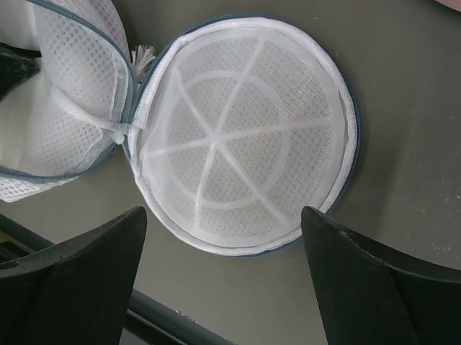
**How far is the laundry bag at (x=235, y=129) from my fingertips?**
0.067 metres

